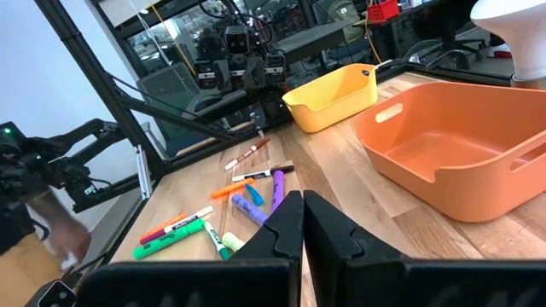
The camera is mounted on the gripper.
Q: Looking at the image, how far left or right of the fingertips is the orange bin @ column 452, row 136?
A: 23.3 centimeters to the right
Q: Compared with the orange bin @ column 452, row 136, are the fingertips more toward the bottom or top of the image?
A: bottom
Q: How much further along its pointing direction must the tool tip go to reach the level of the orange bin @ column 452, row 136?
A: approximately 27.5 centimeters
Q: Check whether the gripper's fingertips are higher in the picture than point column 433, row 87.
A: no
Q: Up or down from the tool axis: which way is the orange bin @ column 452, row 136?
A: down
